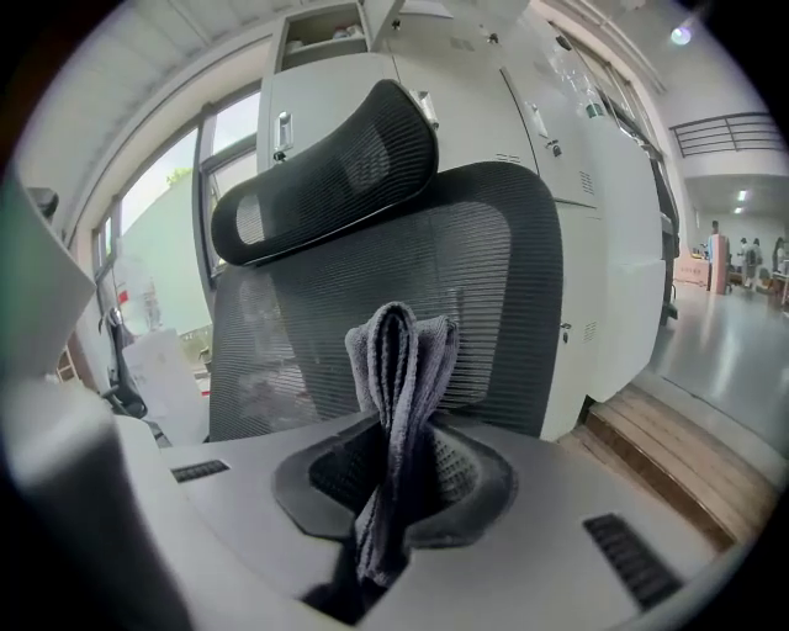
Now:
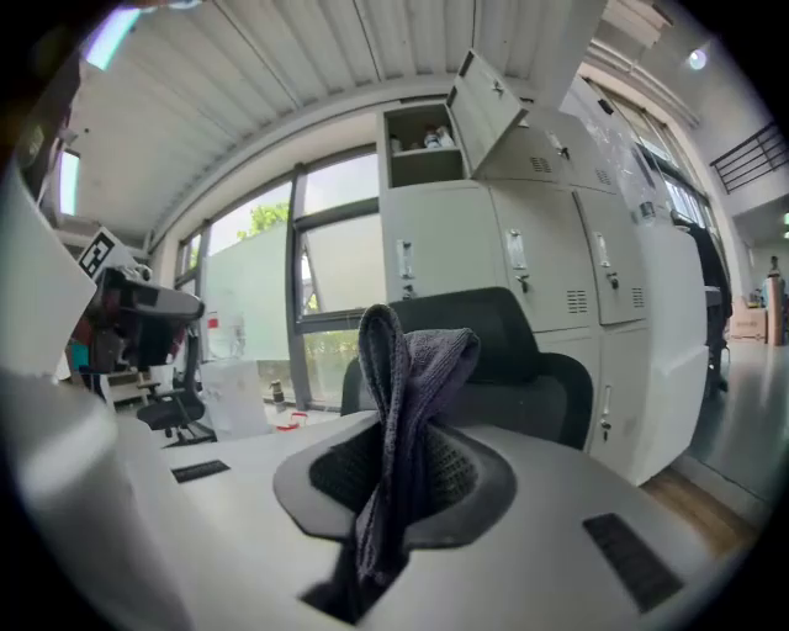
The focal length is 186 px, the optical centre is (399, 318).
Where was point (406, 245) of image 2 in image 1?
[284, 121]
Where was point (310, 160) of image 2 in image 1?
[218, 98]
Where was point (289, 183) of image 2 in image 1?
[196, 128]
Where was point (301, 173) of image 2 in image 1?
[209, 114]
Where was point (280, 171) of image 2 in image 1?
[187, 117]
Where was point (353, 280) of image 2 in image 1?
hidden
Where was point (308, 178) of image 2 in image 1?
[217, 118]
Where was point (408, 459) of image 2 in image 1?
on the gripper
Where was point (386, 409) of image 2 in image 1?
on the gripper
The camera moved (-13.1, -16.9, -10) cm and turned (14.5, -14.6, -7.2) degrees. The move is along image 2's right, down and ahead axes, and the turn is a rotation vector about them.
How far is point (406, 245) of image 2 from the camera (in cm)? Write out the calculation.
In image 1: (284, 121)
Lens distortion: too large to triangulate
Depth ≈ 49.3 cm
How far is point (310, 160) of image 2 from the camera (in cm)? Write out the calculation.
In image 1: (218, 98)
Lens distortion: too large to triangulate
Depth ≈ 139.2 cm
